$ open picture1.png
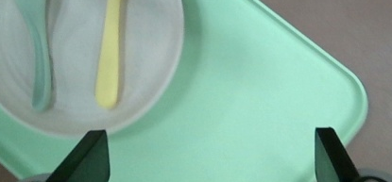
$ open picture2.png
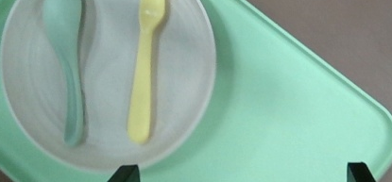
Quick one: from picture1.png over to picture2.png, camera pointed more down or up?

up

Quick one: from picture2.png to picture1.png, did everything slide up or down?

up

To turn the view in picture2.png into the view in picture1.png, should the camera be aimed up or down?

down

